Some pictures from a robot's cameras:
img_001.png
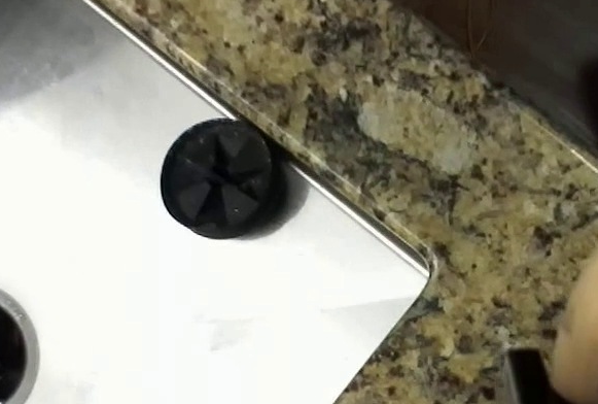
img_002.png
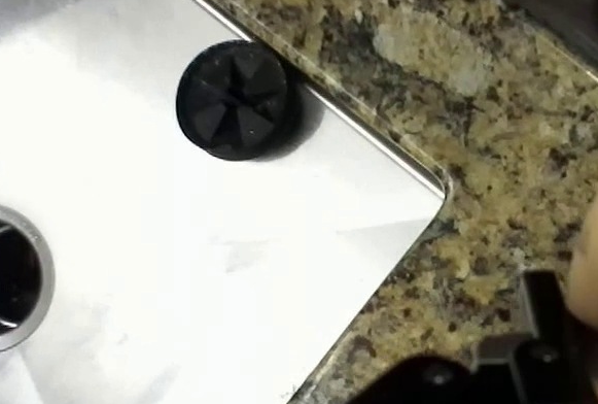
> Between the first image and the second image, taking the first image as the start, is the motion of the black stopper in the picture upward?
yes
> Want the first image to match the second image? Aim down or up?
down
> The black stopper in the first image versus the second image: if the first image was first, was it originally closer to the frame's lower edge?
yes
